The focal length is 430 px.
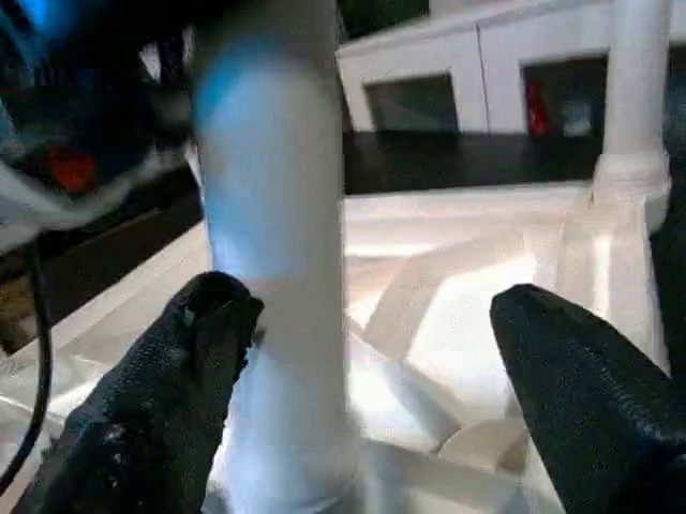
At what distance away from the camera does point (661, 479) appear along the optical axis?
0.06 meters

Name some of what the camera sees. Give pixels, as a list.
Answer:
- leg [273,215]
